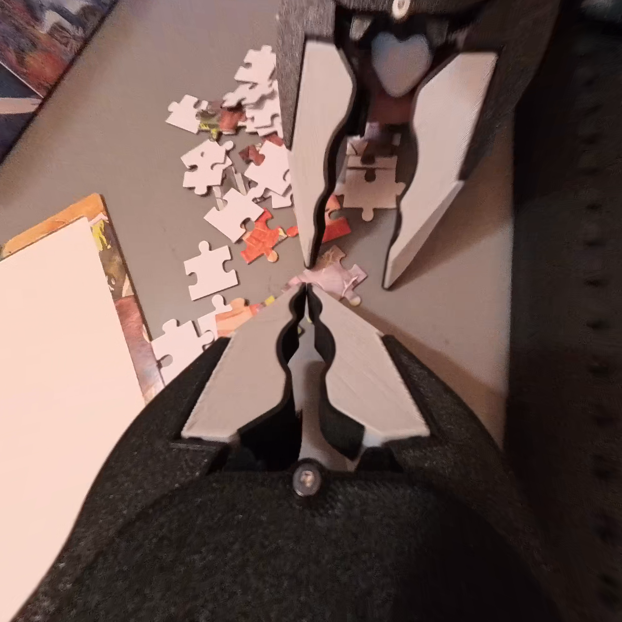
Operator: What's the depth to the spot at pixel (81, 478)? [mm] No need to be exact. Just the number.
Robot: 154
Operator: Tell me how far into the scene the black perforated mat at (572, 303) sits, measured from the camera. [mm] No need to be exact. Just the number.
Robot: 130
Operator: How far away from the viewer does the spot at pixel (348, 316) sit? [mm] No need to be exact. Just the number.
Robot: 105
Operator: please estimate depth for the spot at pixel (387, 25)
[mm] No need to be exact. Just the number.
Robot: 102
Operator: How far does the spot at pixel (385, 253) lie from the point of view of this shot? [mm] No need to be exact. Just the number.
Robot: 168
